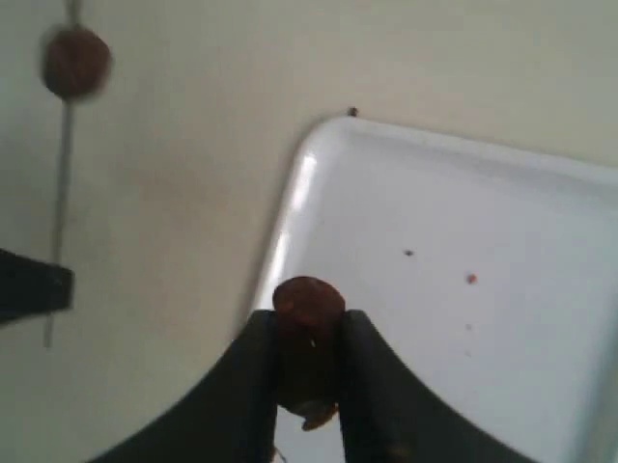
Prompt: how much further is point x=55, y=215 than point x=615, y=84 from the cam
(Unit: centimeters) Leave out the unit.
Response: 27.8

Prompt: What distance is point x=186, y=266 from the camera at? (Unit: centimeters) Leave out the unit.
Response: 35.4

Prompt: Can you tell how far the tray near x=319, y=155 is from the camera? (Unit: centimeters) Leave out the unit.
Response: 28.6

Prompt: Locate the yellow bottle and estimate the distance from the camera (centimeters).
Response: Not visible.

